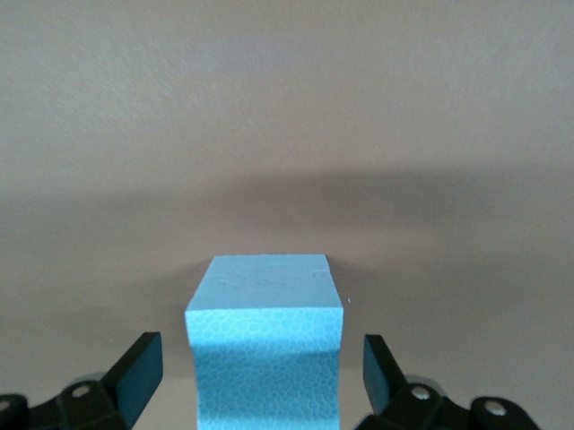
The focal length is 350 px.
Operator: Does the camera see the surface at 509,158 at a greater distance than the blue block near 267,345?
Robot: Yes
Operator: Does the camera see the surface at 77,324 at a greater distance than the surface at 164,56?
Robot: Yes
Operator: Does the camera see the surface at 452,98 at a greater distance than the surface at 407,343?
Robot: No
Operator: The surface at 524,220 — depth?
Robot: 18.5cm
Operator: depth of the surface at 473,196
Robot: 18.1cm
